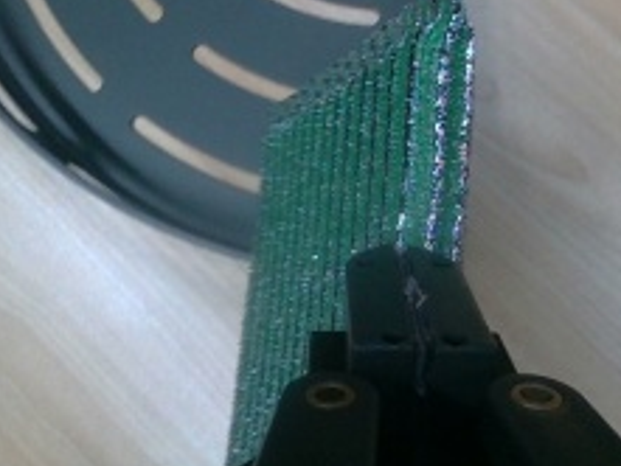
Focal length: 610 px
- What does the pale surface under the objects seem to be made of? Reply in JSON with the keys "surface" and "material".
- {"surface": "pale tabletop or floor", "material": "wood or a wood-look finish"}
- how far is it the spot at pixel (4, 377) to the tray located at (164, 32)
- 16.8 cm.
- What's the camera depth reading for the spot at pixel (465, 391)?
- 7.7 cm.
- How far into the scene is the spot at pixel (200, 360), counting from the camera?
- 26.1 cm.
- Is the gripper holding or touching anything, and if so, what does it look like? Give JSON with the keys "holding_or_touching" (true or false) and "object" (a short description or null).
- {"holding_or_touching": true, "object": "a green, ribbed, flat item with shiny glittery threads or flecks"}
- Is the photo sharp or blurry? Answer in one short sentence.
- The photo is somewhat blurry, with little fine detail.
